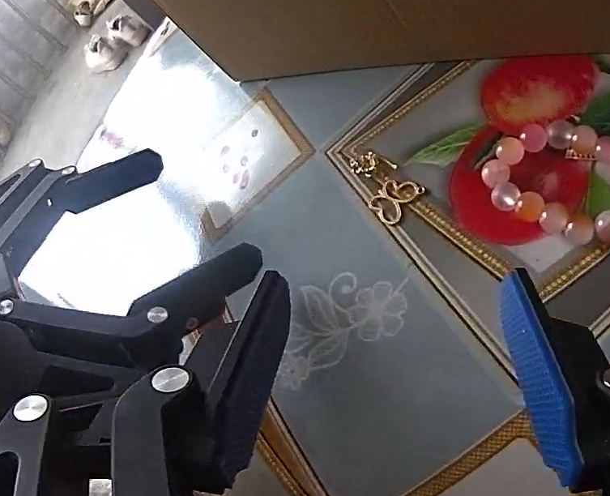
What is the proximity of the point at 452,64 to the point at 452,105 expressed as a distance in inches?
0.88

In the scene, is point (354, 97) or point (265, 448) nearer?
point (265, 448)

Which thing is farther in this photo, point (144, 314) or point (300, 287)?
point (300, 287)

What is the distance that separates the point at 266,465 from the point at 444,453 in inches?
2.73

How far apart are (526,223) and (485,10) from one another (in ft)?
0.261

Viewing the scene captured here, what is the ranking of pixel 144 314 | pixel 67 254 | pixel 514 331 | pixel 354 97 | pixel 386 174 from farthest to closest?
pixel 67 254 > pixel 354 97 > pixel 386 174 > pixel 144 314 > pixel 514 331

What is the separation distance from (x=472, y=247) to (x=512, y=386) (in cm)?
5.0

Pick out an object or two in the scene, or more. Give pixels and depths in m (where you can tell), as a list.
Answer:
- pink bead bracelet (574, 181)
- patterned tablecloth (372, 302): 0.177 m

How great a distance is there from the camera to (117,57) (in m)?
1.592

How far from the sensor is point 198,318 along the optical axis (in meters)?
0.174

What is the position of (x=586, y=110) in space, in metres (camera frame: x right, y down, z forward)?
(0.100, -0.047, 0.153)

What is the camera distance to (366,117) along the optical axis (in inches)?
8.36

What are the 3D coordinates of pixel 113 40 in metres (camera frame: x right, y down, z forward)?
(-0.709, -0.687, 1.563)

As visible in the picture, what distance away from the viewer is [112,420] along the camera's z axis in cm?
7.6

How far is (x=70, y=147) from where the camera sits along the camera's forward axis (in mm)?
1587

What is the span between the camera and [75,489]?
0.075 m

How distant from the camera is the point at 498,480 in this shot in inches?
5.07

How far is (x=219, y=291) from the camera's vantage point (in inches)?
7.07
